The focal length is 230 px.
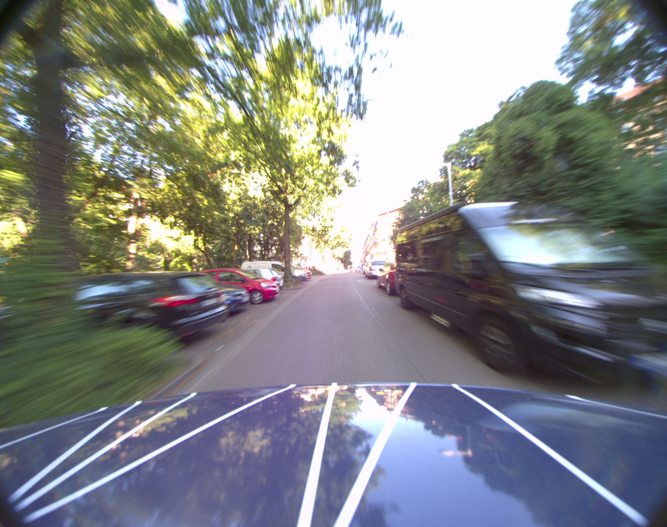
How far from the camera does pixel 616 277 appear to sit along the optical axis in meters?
2.96

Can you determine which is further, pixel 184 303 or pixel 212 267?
pixel 212 267

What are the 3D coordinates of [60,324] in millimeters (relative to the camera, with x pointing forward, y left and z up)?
(2619, 3069, -646)

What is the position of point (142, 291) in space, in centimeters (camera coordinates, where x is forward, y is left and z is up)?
(421, 345, -47)

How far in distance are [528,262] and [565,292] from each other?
916 millimetres

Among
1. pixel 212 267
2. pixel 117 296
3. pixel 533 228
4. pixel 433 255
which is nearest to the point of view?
pixel 533 228

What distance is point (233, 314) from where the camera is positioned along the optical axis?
690cm

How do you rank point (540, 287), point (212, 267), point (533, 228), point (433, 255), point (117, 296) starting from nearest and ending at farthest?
point (540, 287), point (533, 228), point (117, 296), point (433, 255), point (212, 267)

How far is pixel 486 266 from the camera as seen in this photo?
3.26m

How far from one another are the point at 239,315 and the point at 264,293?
1505 millimetres

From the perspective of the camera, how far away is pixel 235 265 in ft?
89.3

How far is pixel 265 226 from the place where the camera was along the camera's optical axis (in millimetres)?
25216

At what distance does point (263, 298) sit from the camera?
30.2 feet

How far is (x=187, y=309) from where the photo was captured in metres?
4.30

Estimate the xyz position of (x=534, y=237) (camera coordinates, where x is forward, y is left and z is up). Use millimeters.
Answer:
(3519, -2996, 428)

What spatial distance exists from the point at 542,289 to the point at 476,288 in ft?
2.24

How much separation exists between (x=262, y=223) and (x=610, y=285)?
24.6 meters

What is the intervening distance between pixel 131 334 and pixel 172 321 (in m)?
0.66

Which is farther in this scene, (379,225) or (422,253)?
(379,225)

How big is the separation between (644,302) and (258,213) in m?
26.2

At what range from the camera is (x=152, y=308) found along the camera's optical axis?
4040mm

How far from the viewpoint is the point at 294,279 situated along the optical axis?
51.0ft

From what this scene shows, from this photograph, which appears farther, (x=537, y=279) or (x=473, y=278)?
(x=473, y=278)
